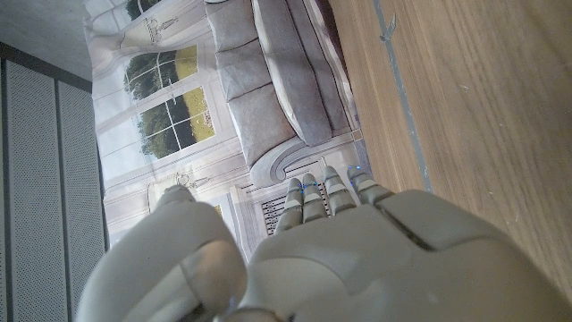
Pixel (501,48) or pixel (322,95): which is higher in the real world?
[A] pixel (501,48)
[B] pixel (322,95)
[B]
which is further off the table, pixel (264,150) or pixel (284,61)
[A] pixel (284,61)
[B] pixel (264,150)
[B]
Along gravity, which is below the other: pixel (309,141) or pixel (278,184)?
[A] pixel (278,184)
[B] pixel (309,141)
[B]
